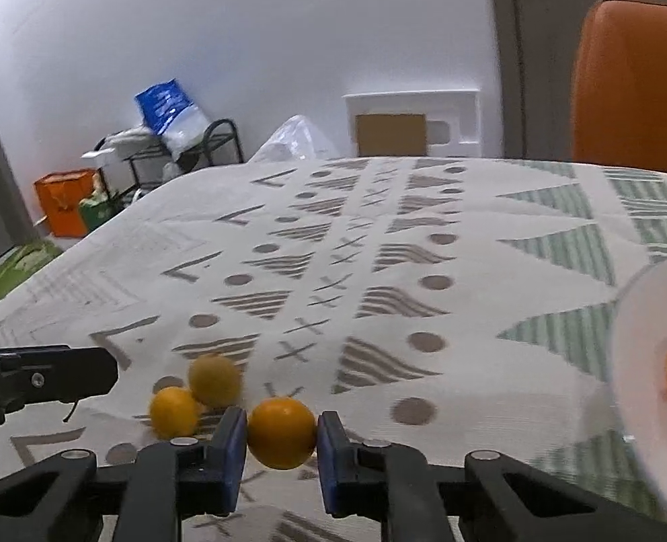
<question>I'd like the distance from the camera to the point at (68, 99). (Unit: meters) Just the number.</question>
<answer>2.123</answer>
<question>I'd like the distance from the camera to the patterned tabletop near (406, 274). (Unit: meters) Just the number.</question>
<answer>0.296</answer>
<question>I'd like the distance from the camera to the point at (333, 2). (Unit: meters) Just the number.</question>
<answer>1.536</answer>
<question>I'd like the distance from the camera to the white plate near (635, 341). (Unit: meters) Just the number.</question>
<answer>0.184</answer>
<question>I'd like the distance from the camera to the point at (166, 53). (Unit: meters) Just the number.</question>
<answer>1.838</answer>
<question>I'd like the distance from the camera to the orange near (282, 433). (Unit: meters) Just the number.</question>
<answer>0.125</answer>
